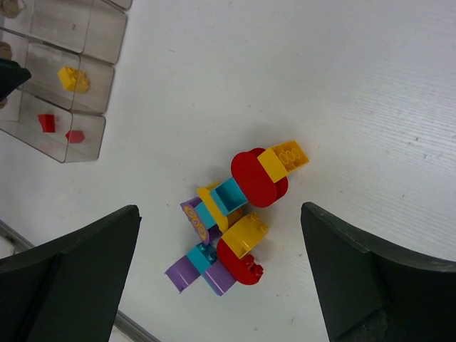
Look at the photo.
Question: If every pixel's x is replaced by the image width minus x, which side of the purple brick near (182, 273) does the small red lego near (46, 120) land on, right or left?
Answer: Right

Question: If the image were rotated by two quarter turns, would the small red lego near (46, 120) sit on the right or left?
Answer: Right

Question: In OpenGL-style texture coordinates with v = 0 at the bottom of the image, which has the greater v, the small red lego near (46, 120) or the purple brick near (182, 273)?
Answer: The small red lego

